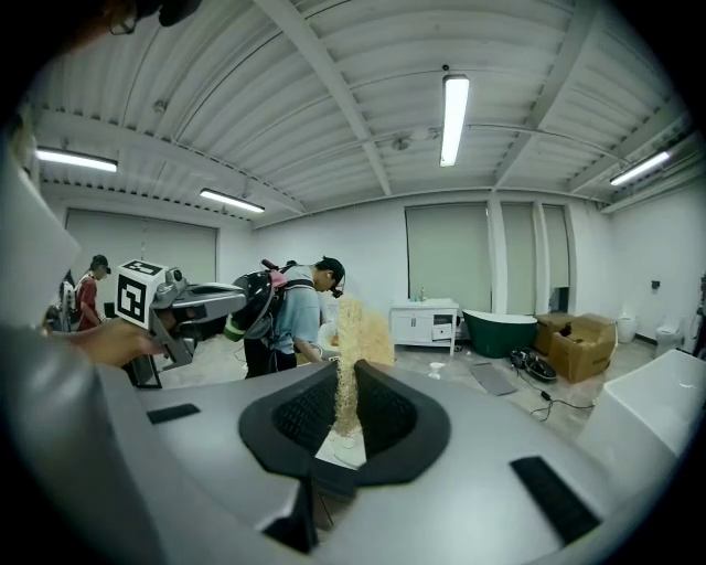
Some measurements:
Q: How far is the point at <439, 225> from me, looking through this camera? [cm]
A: 279 cm
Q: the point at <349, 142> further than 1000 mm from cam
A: yes
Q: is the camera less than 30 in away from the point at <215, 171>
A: no
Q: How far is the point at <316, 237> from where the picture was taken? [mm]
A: 3577 mm
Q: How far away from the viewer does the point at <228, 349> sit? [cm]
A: 250 cm
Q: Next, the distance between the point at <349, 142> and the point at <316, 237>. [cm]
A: 219 cm
